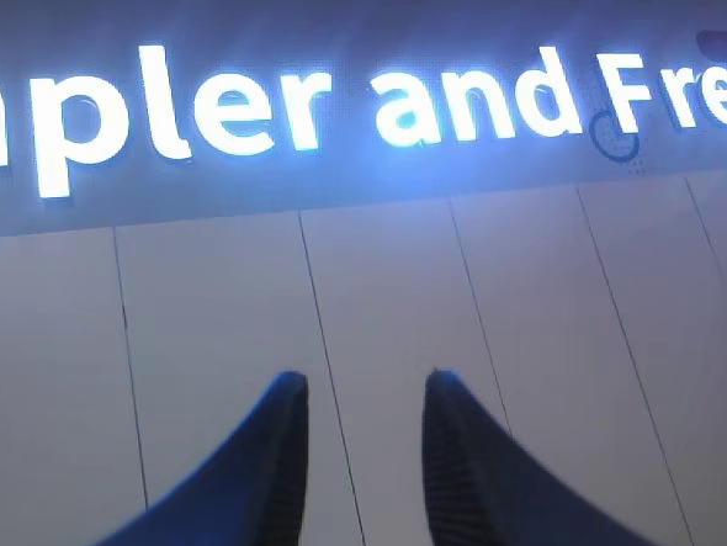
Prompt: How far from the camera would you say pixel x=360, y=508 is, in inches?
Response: I'd estimate 46.4 inches.

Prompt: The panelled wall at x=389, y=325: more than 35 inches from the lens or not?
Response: yep

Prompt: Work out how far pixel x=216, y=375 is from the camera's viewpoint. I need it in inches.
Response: The depth is 48.5 inches.

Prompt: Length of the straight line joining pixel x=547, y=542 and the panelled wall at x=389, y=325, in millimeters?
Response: Around 1284 millimeters.

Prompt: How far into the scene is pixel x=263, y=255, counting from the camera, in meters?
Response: Around 1.348 meters.

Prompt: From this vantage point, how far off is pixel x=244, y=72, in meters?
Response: Close to 2.346 meters.

